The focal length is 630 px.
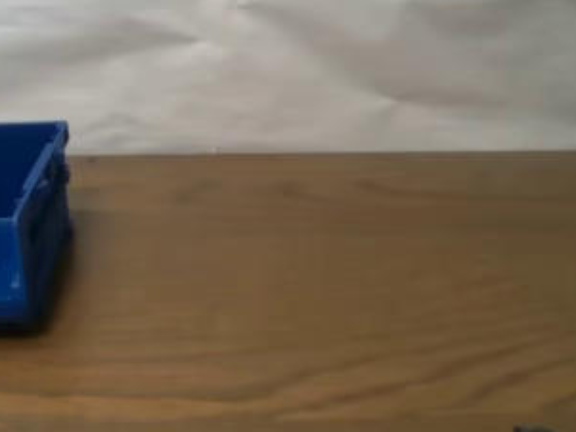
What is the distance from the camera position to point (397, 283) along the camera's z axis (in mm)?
435

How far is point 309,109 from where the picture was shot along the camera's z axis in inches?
23.40

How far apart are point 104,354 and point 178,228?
15.2cm

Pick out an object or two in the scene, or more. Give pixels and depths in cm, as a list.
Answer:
- white paper backdrop (337, 20): 55.9 cm

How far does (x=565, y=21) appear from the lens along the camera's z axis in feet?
1.924

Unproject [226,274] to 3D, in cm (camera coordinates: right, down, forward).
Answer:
(-4.4, 4.1, 43.3)

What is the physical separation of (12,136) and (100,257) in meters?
0.114

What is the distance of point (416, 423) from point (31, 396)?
0.662 ft

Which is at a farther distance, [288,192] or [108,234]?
[288,192]

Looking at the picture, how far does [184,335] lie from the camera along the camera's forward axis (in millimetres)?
372

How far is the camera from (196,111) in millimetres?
582

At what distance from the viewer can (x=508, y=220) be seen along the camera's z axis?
0.525 m

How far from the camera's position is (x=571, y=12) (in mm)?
583

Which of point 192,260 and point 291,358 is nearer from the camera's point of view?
point 291,358

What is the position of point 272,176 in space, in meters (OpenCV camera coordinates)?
(-0.016, -0.035, 0.573)

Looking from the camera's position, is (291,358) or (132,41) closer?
(291,358)

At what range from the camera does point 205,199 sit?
526mm

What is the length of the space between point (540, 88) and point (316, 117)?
209mm
